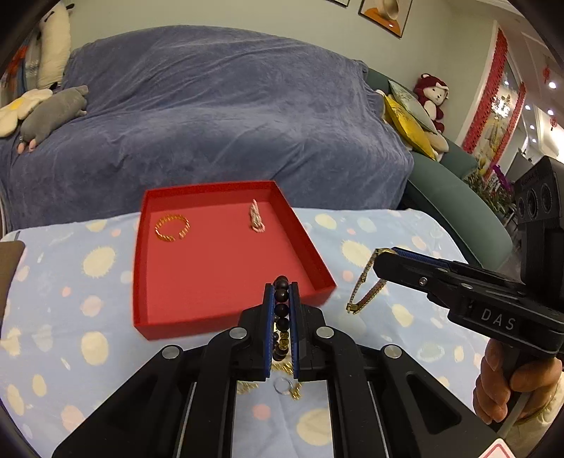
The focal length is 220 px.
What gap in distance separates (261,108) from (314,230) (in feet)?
2.610

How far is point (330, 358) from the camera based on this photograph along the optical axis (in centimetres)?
6.8

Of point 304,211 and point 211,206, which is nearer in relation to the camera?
point 211,206

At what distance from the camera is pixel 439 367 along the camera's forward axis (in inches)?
9.62

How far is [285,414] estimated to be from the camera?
0.184m

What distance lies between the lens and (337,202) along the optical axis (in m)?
0.966

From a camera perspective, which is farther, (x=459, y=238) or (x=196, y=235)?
(x=459, y=238)

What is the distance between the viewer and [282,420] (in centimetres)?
17.7

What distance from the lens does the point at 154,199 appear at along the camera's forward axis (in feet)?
1.085

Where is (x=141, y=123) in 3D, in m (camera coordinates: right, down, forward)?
(-0.547, -0.439, 0.629)

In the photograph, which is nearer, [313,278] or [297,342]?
[297,342]

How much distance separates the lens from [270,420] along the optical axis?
0.176 meters

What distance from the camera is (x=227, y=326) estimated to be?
0.232 metres

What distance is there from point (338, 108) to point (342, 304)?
116.6 cm

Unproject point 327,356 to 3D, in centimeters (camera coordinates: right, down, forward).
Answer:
(1.6, 4.4, 7.0)

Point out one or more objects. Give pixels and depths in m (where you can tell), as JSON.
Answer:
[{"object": "red tray", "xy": [226, 268], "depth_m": 0.308}, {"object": "patterned tablecloth", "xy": [71, 299]}]

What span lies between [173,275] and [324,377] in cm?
26.9

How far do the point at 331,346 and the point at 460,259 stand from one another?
65.3cm
